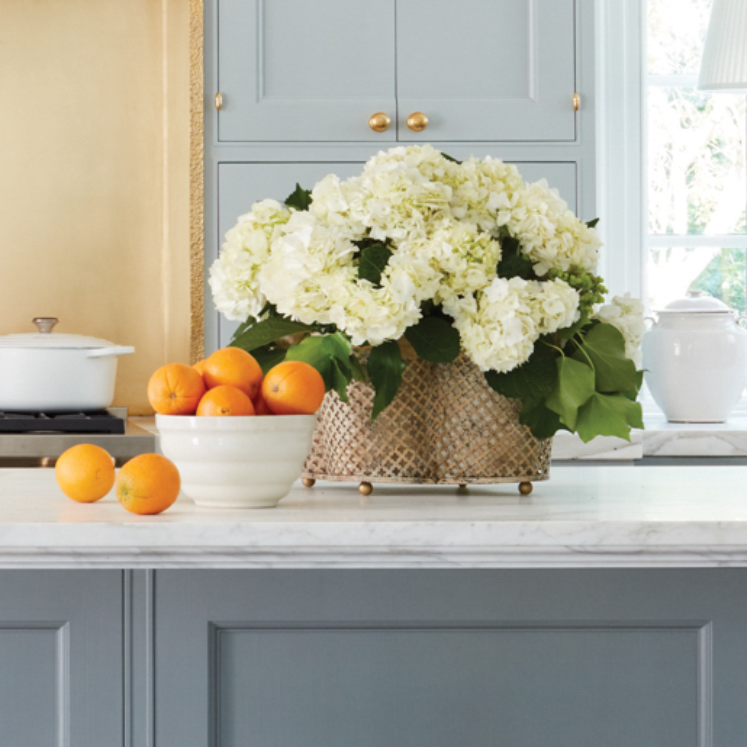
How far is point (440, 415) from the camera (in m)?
5.285
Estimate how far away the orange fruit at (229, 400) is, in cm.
506.7
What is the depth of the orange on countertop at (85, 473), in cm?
509.8
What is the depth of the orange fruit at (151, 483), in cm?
503.1
